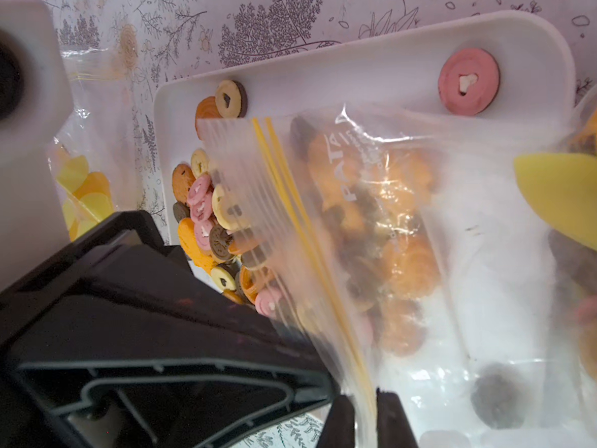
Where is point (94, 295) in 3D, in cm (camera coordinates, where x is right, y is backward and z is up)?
(-5.8, -11.4, -2.0)

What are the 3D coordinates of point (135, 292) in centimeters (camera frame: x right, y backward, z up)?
(-4.6, -11.1, -1.9)

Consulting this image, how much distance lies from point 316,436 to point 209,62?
13.28 inches

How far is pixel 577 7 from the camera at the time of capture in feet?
0.430

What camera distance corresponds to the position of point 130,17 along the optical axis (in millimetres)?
420

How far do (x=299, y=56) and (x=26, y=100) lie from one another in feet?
0.565

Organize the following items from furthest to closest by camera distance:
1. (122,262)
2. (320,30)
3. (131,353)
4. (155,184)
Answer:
1. (155,184)
2. (320,30)
3. (122,262)
4. (131,353)

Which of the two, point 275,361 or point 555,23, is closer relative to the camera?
point 275,361

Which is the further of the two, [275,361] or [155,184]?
[155,184]

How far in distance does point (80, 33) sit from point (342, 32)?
45.5 cm

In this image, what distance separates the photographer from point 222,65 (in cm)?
32.1

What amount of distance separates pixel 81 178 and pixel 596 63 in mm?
503

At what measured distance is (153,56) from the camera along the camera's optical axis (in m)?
0.401

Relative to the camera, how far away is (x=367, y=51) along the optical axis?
0.691 ft

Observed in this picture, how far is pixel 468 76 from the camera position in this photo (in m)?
0.163

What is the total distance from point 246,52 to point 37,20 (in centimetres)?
22.9

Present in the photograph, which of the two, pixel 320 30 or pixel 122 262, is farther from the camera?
pixel 320 30

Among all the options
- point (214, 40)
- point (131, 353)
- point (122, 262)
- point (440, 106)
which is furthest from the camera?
point (214, 40)

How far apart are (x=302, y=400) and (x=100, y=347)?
5.6 centimetres

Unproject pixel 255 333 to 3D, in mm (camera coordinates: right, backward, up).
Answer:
(-11, -105, -30)

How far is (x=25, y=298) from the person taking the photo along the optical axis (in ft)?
0.368

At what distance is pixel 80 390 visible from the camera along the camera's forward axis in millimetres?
102

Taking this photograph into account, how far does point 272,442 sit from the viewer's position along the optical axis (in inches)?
14.95
